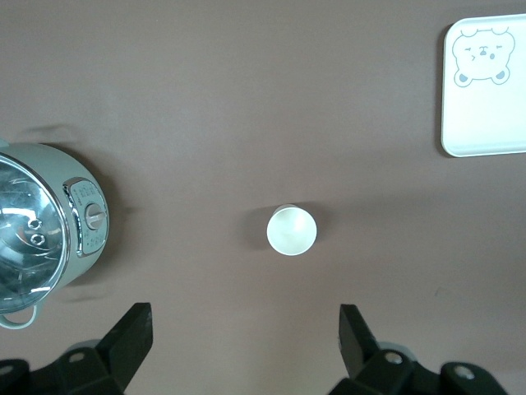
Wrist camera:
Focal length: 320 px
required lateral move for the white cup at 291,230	Right
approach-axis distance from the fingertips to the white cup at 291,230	0.330 meters
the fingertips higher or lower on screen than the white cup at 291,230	Lower
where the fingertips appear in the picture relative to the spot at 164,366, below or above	Above
